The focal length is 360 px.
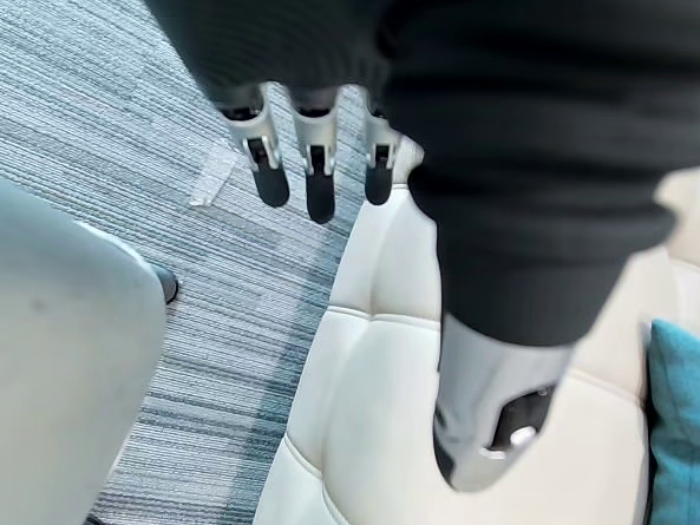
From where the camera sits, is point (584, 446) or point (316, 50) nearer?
point (316, 50)

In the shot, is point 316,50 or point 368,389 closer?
point 316,50

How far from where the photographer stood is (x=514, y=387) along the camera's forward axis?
0.071 m

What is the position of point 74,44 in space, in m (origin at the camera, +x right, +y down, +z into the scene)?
(-0.377, -0.299, 0.510)

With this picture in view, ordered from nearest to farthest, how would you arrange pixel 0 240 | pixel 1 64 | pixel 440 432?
pixel 440 432, pixel 0 240, pixel 1 64

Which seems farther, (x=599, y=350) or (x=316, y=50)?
(x=599, y=350)

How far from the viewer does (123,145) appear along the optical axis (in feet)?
1.718

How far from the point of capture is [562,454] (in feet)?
0.945

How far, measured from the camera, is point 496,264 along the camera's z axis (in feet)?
0.201

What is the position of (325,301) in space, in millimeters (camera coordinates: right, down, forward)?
(-43, 69, 633)

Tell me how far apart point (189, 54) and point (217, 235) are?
1.705ft

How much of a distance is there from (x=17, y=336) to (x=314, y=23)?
16.1 centimetres

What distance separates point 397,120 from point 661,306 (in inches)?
17.52

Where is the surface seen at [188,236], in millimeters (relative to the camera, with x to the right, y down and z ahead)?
(-244, -39, 551)

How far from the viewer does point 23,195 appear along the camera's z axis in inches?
6.46

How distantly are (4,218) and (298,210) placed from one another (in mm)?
489

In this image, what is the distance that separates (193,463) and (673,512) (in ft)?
1.910

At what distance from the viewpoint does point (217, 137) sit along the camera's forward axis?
58.1 cm

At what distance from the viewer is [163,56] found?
0.555 m

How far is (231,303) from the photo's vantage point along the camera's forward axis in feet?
1.863

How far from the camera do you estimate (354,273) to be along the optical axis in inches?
20.09

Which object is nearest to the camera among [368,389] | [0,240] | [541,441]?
[0,240]

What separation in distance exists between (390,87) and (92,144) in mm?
586
